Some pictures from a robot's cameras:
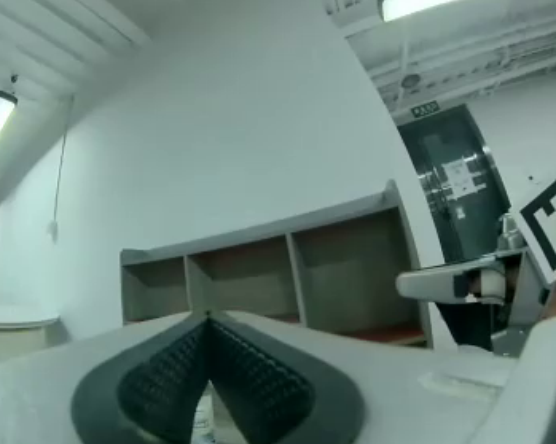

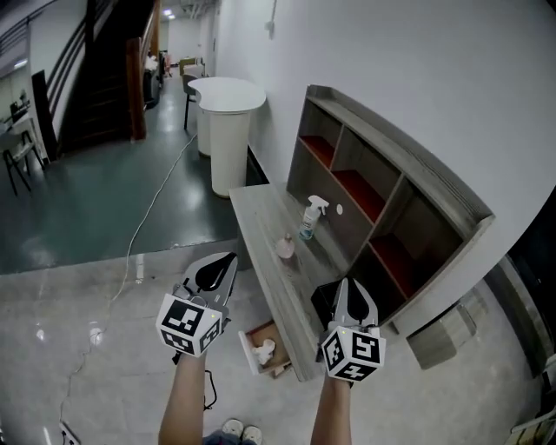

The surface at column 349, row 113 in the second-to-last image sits 71 cm from the camera.
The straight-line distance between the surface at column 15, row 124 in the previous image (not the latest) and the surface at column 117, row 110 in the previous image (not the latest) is 171 cm.
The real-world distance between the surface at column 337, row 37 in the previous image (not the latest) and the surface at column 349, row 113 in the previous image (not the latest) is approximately 33 cm.
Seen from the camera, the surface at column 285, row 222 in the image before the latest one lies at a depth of 71 cm.
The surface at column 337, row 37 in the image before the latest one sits 75 cm from the camera.
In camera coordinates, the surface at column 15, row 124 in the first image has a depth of 135 cm.
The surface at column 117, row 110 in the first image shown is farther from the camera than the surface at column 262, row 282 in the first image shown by 39 cm.
